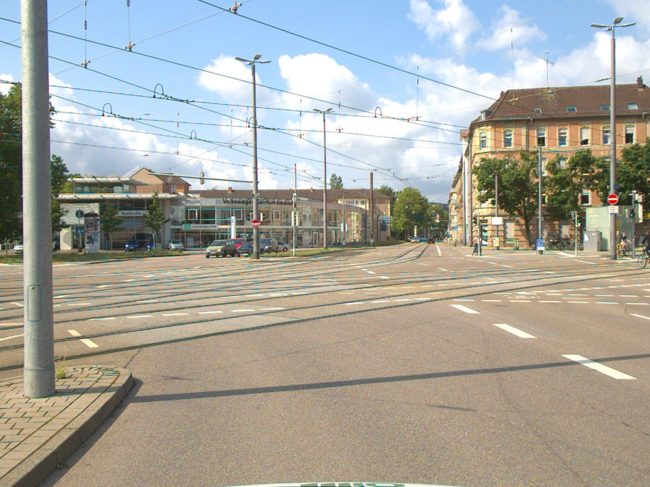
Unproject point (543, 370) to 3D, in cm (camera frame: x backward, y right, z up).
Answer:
(-824, 273, -151)

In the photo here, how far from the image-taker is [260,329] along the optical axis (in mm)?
11198

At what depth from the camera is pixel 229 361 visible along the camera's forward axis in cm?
842

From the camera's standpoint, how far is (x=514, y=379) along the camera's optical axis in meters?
7.66

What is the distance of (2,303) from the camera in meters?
16.7

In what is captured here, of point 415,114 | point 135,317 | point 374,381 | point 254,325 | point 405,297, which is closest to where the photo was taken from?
point 374,381

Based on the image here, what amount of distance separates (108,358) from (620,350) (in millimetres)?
7190

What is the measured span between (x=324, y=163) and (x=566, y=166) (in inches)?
1132

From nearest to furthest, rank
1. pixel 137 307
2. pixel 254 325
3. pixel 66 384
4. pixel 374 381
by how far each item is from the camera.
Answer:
1. pixel 66 384
2. pixel 374 381
3. pixel 254 325
4. pixel 137 307

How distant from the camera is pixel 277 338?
1035 cm

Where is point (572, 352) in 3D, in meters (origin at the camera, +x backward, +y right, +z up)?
(-9.54, 3.58, -1.50)

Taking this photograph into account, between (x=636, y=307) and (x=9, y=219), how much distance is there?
2556 inches

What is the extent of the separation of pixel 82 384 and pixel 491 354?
5.50 metres

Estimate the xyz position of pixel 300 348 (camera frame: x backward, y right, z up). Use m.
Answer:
(-9.39, -0.34, -1.43)

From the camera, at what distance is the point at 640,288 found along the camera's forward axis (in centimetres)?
2060

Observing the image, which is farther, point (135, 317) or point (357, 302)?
point (357, 302)

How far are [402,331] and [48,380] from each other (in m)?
6.24

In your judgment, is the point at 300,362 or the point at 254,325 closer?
the point at 300,362

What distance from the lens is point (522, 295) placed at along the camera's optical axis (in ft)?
58.4

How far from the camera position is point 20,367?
7830 millimetres

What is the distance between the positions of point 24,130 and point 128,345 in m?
63.6

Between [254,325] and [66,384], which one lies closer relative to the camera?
[66,384]

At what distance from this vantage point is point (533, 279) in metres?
24.1
